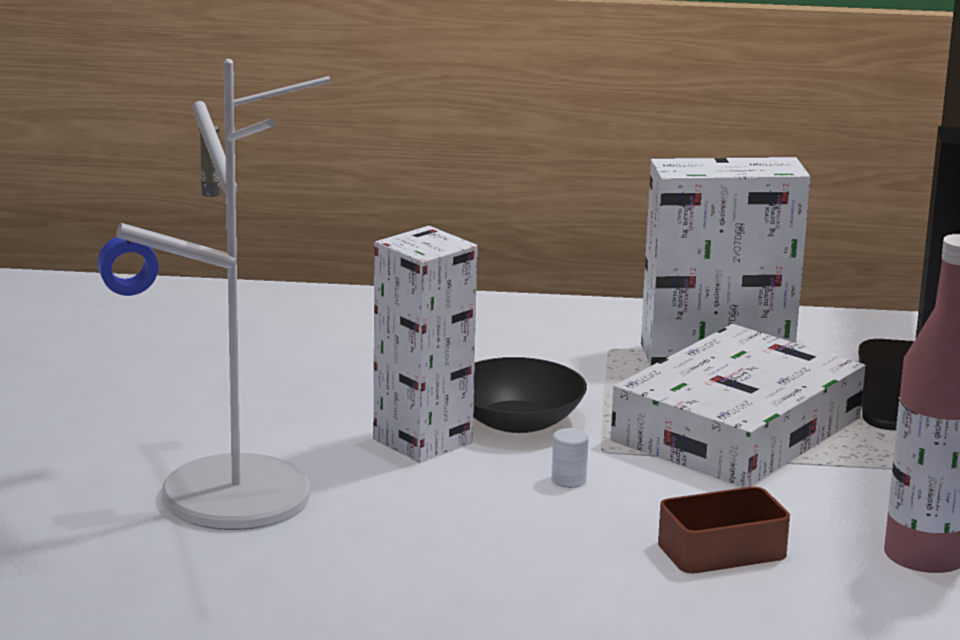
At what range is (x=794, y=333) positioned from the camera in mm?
2415

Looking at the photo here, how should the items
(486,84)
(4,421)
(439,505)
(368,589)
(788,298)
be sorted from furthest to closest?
(486,84), (788,298), (4,421), (439,505), (368,589)

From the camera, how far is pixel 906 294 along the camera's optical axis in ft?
8.98

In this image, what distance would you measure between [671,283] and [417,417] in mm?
358

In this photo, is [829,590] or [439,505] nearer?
[829,590]

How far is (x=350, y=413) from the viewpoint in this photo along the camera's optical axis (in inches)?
90.13

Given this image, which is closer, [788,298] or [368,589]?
[368,589]

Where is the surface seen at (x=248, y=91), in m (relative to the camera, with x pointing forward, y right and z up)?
(2.695, -0.276, 0.272)

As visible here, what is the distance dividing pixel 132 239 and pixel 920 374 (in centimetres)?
69.4

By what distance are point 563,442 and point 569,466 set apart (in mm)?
25

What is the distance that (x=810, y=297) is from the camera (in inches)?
108.14

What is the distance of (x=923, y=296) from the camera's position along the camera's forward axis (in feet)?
7.61

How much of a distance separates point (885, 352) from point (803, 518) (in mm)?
394

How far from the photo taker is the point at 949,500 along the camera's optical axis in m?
1.98

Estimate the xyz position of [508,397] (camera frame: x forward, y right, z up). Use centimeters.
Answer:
(231.9, 2.9, -7.9)

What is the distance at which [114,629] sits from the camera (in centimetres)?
188.5

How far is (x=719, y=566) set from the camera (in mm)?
2004

